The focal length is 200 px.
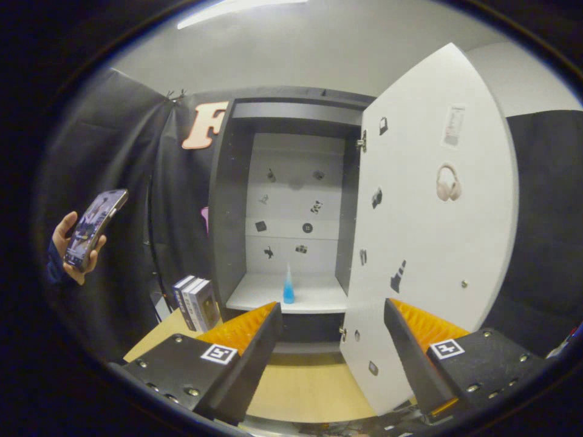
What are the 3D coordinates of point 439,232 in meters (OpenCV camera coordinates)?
(0.168, 0.018, 0.182)

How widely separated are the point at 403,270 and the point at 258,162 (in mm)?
652

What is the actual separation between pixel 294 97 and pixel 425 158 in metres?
0.42

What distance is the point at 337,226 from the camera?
0.73 metres

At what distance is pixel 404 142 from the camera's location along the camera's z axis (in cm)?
26.2

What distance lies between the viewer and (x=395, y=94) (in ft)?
0.92

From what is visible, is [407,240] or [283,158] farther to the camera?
[283,158]

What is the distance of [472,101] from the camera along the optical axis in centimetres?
10.9

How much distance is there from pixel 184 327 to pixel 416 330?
945 mm

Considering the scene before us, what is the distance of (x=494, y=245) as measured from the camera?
0.330 feet

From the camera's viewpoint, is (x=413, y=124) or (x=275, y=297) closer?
(x=413, y=124)

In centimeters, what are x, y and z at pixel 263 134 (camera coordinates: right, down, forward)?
(-12.6, -37.5, 71.5)

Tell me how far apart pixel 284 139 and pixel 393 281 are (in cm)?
67.4

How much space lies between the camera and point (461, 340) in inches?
1.89

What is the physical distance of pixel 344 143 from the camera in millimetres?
712

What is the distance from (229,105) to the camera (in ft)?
1.52

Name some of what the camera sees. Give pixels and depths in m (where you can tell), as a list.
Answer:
- small blue bottle (289, 285): 0.529 m
- wooden table (304, 382)
- grey cabinet (223, 200): 0.512 m
- small knob (464, 283): 0.130 m
- phone (93, 227)

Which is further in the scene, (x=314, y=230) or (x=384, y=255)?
(x=314, y=230)
